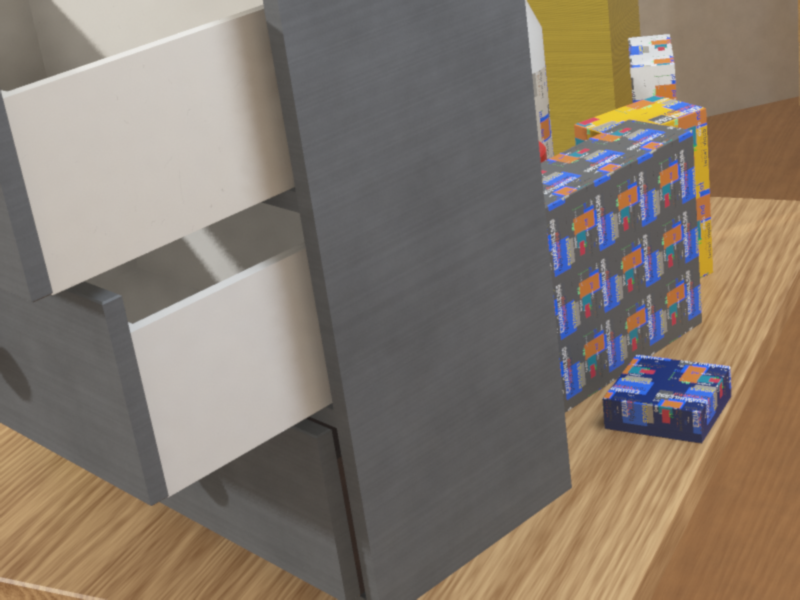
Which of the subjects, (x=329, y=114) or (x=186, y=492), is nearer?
(x=329, y=114)

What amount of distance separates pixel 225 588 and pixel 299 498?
10.9 centimetres

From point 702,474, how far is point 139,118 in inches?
20.20

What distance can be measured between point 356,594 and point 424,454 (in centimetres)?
10.0

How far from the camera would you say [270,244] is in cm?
94.5

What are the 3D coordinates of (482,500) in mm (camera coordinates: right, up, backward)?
(54, -131, -951)

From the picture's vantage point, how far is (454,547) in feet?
3.089

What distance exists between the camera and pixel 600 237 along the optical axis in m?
1.093

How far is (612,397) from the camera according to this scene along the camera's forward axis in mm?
1071

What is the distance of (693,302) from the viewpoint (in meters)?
1.201

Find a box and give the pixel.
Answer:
(667, 398)

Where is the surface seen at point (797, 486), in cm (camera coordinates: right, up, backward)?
(66.0, -30.9, -240.7)

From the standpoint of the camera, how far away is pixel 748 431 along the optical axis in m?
2.581

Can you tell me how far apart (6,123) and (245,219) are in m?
0.297

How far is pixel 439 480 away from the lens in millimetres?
916

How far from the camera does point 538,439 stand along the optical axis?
38.54 inches

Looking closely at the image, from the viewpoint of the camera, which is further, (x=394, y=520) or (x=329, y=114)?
(x=394, y=520)
